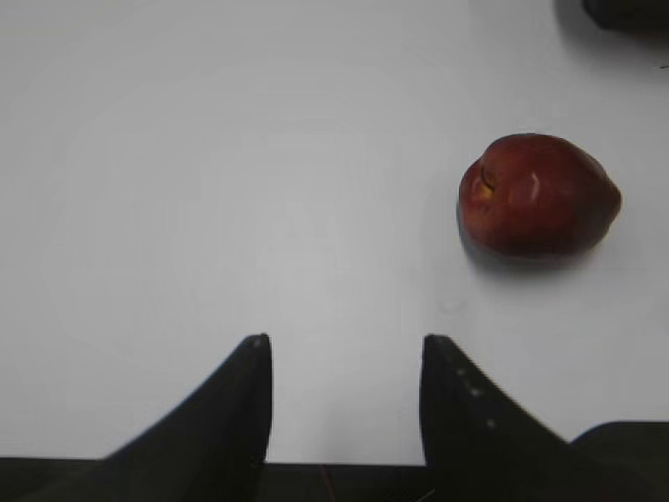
Input: How far away from the viewer does the dark red apple at (537, 195) sit?
1) 551 mm
2) 256 mm
Output: 2)
Input: i need the depth for point (110, 210)
1) 692 mm
2) 1403 mm
3) 342 mm
4) 2842 mm
Output: 3)
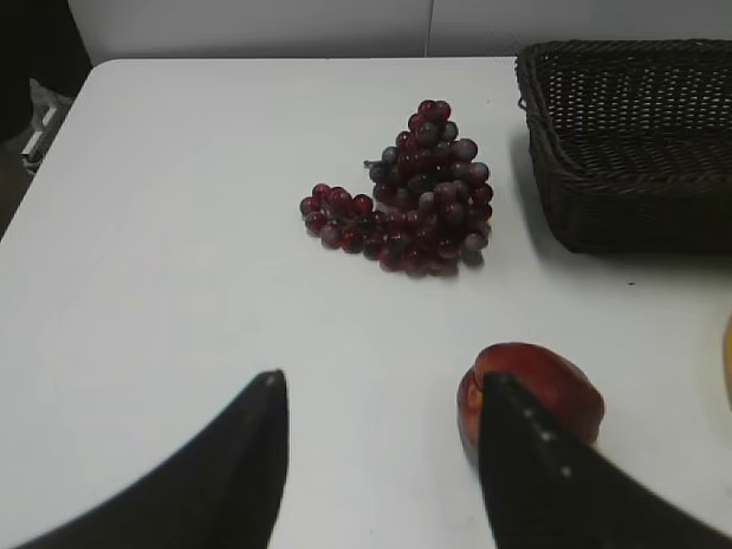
Input: How far away from the viewer does the basket at (637, 141) sit?
1) 885 mm
2) 541 mm
3) 331 mm
4) 1448 mm
Output: 2)
Input: i need the depth for the tabletop at (169, 252)
1) 77 mm
2) 141 mm
3) 480 mm
4) 260 mm
Output: 3)
